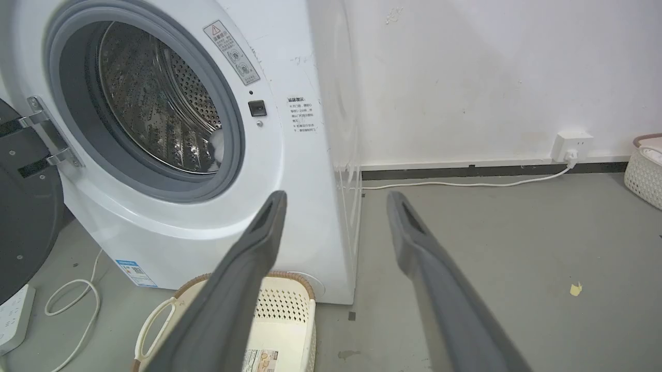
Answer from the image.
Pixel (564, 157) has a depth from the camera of 0.80 m.
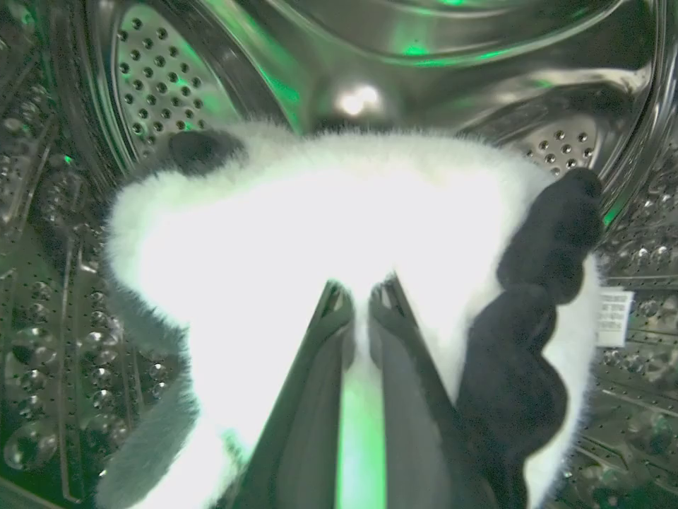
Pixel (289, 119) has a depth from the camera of 0.33 m.
